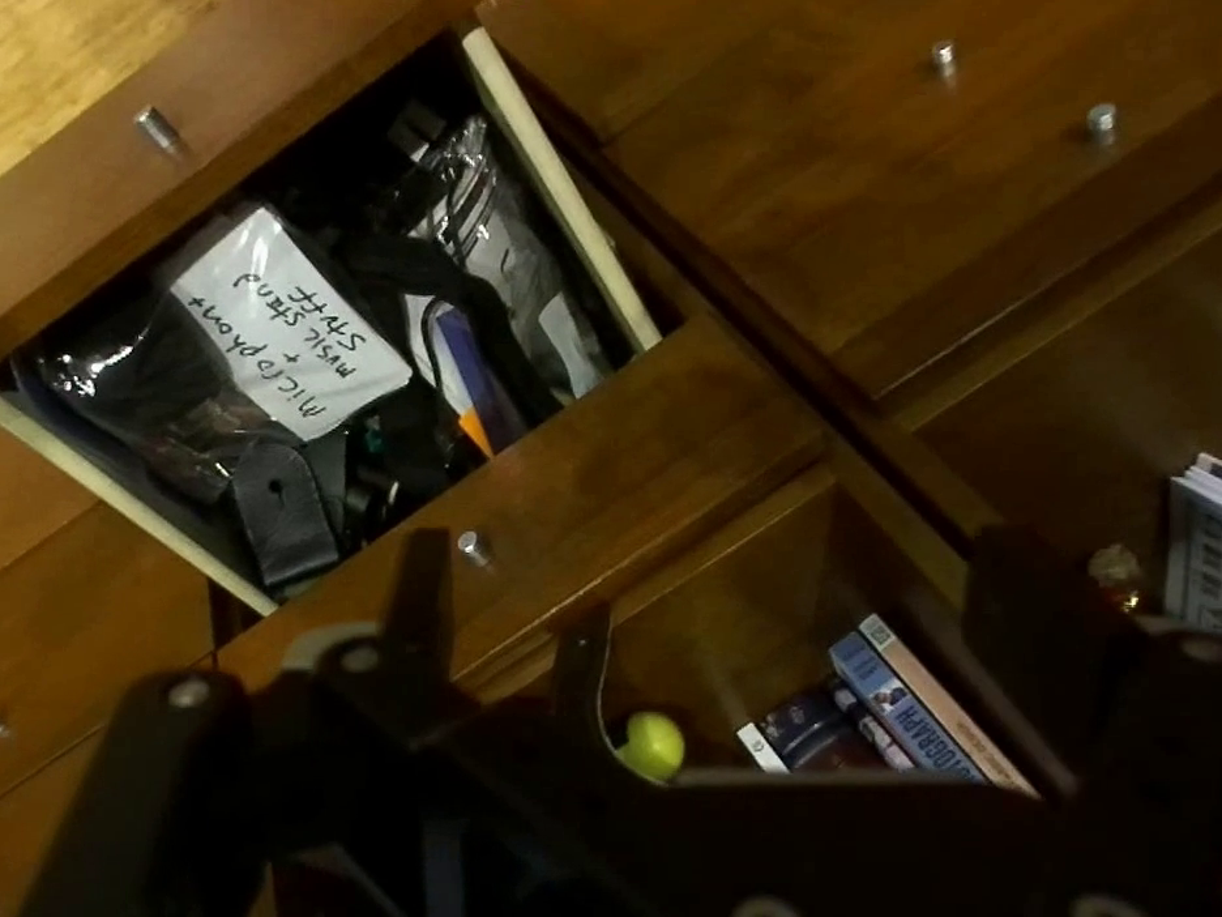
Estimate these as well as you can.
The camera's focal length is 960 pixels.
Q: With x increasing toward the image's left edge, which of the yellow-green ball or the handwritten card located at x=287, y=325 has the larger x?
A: the handwritten card
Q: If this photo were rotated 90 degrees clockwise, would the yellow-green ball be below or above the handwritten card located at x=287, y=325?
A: below
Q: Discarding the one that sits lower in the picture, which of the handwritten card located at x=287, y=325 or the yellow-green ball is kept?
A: the handwritten card
